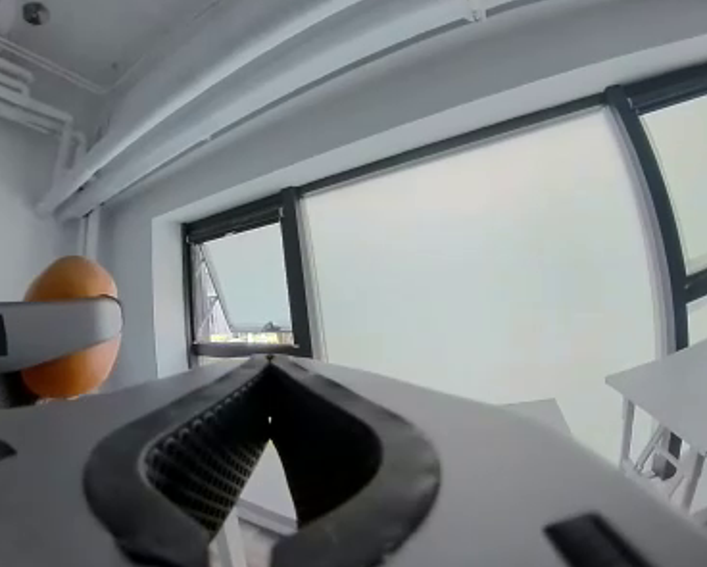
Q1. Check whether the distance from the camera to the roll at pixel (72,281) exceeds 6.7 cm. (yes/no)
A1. yes

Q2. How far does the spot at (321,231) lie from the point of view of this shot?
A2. roughly 150.8 cm

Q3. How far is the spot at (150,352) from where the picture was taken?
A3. roughly 152.5 cm

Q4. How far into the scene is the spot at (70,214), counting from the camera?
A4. roughly 147.9 cm

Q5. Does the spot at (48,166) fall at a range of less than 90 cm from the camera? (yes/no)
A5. no

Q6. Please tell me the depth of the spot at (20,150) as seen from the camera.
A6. roughly 113.9 cm

